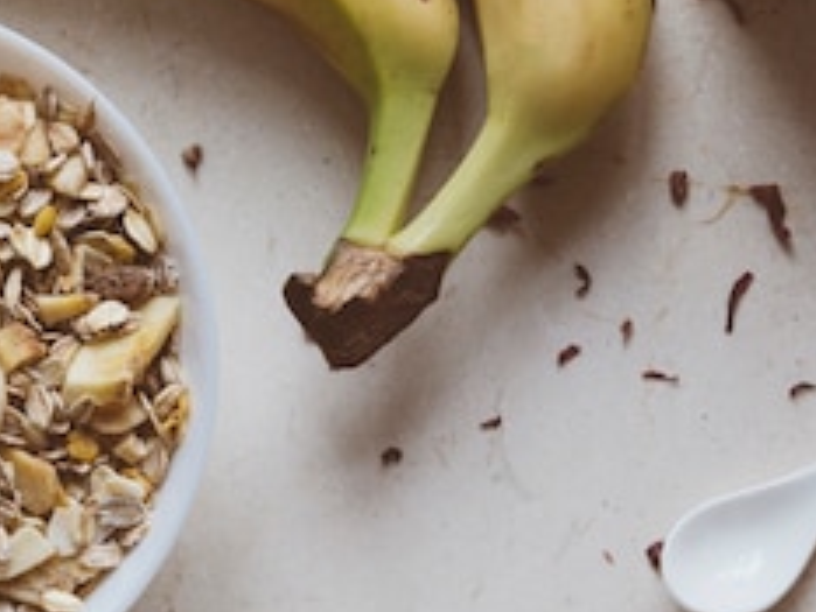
Question: How far into the scene is the white ceramic spoon located at (810, 498), counting from the camera?
Answer: Around 704 millimetres

Question: If I'm looking through this camera, how far away is the banana stem located at (415, 250)?
Answer: Around 678 millimetres

Question: What depth would a depth sensor at the camera report for point (313, 445)?
Answer: Around 707 millimetres

Question: Please tell me the depth of point (691, 159) as seen from the camera.
Answer: Around 710 millimetres

Question: Find the distance between the white ceramic spoon located at (810, 498) and the banana stem located at (415, 250).
Answer: Around 91 millimetres

Question: what is distance of point (719, 96) to the camera
Answer: Around 710 millimetres

